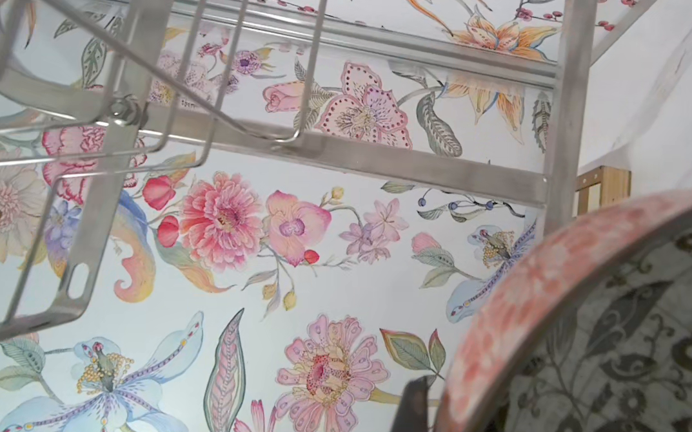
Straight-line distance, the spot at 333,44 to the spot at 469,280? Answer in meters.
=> Around 0.400 meters.
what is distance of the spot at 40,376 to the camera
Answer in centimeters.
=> Depth: 69.1 centimeters.
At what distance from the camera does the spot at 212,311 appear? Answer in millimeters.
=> That's 675 millimeters.
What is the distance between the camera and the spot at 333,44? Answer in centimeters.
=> About 67.7 centimeters.
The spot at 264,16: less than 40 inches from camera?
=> Yes
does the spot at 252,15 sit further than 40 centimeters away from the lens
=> Yes
